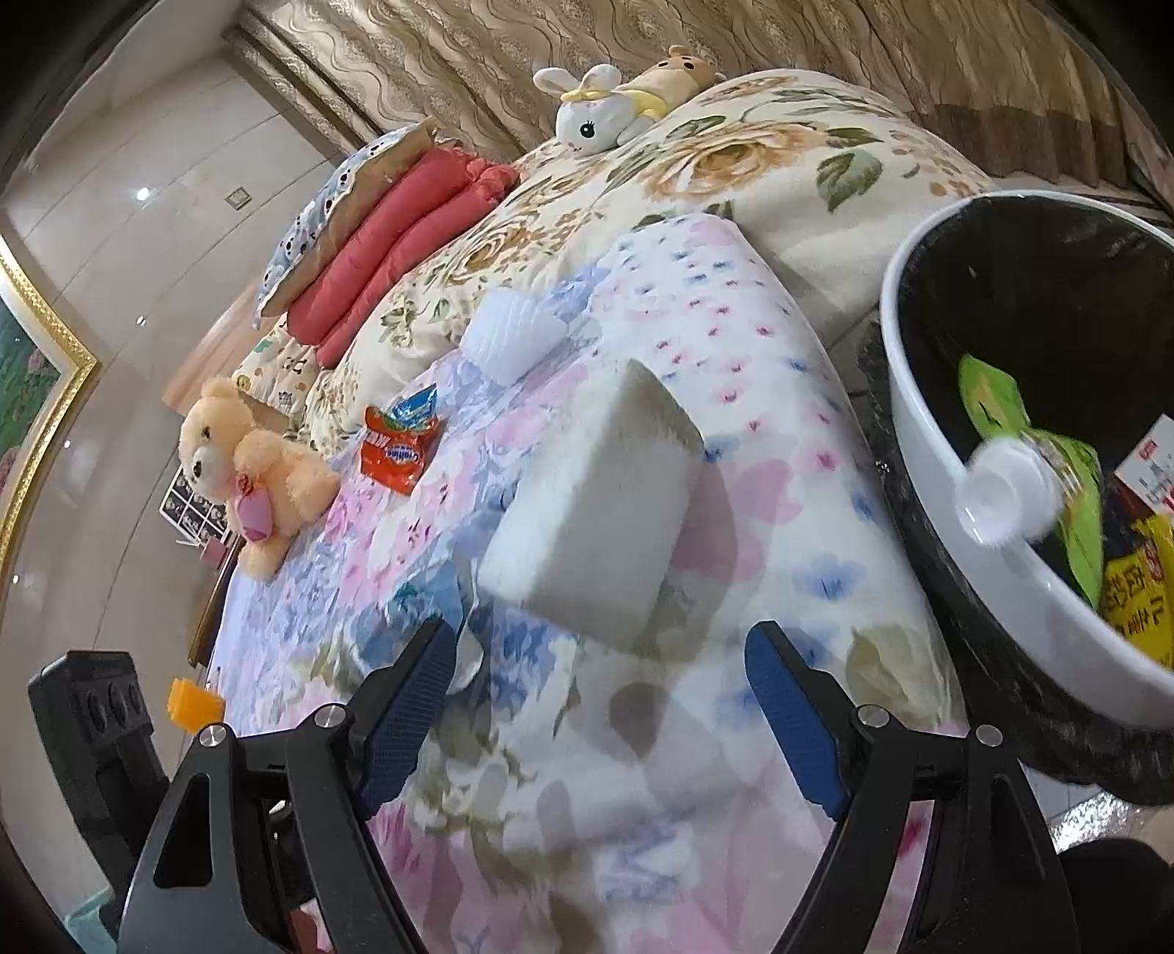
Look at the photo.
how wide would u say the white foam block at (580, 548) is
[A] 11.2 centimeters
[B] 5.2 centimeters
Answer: B
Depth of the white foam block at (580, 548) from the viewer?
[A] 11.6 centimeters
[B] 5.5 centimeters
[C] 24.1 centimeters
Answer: A
